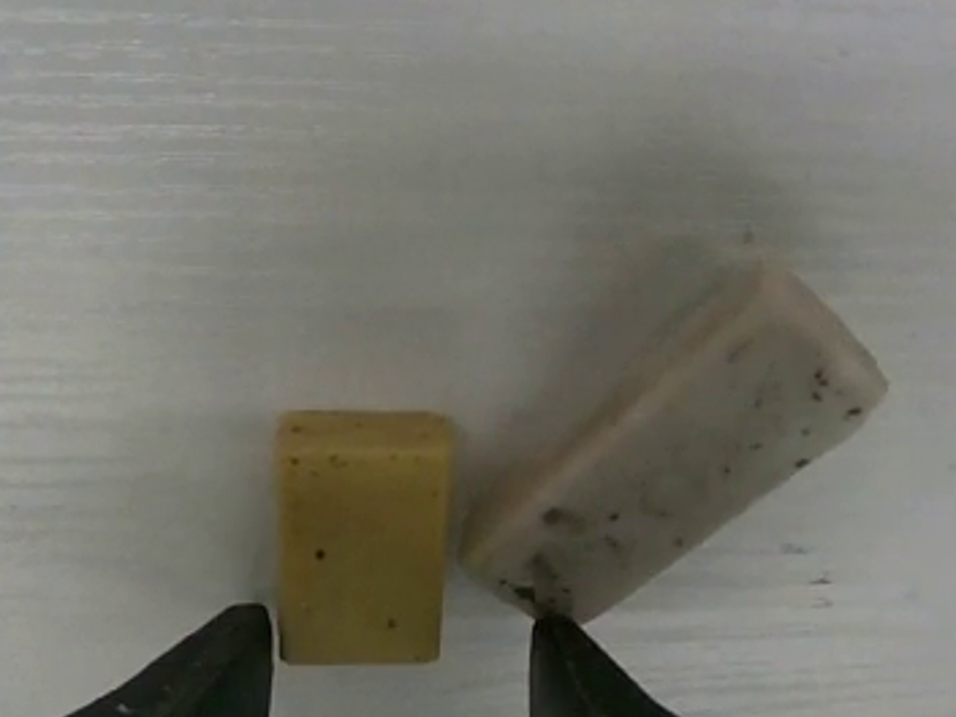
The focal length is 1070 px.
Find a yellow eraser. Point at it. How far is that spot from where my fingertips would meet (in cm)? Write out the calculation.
Where the fingertips would meet: pixel (392, 632), depth ≈ 14.9 cm
Yellow eraser: pixel (368, 479), depth ≈ 13.1 cm
Forward = object depth − fingertip depth = 13.1 − 14.9 = -1.8 cm
Right of the fingertips ≈ -0.2 cm
Down from the fingertips ≈ -2.1 cm
Total distance = √(forward² + right² + down²) = √((-1.8)² + (-0.2)² + (-2.1)²) = 2.8 cm
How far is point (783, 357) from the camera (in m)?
0.122
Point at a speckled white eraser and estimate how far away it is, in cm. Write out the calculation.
Location: (759, 378)
Opposite edges: (505, 597), (833, 316)
Size in pixels = √((833 − 505)² + (597 − 316)²) = 432 px
True size ≈ 5.4 cm
Depth = focal length × true size ÷ size in pixels = 1070 × 5.4 ÷ 432 = 13.4 cm
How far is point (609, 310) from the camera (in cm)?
13.4
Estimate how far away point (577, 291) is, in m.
0.133
